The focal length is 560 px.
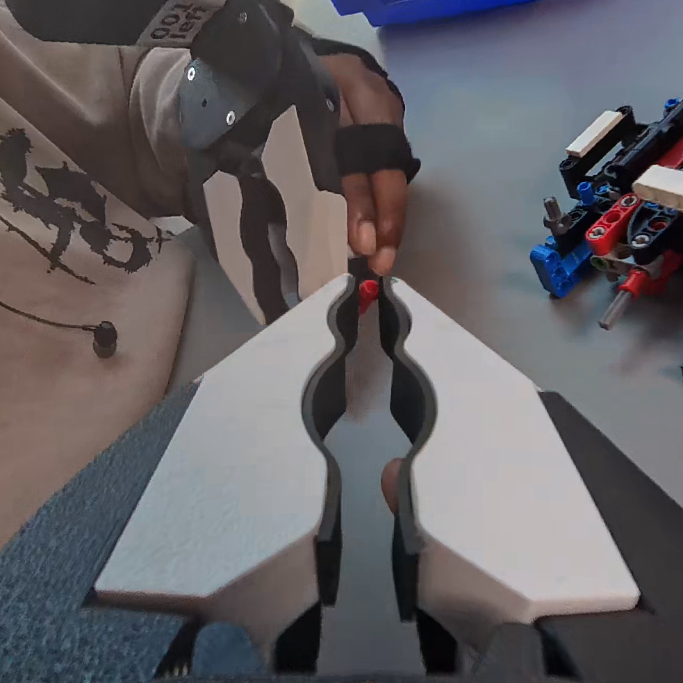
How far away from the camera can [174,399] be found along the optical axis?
0.310 feet

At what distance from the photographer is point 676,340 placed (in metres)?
0.178

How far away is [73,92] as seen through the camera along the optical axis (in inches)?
16.56

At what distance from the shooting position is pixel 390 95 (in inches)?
10.98

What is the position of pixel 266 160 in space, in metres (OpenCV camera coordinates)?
(-0.031, -0.079, 0.242)

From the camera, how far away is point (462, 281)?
9.84 inches

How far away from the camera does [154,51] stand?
16.47 inches

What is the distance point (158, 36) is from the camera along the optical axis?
0.809ft

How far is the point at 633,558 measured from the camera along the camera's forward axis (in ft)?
0.217

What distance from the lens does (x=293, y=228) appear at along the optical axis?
230 mm
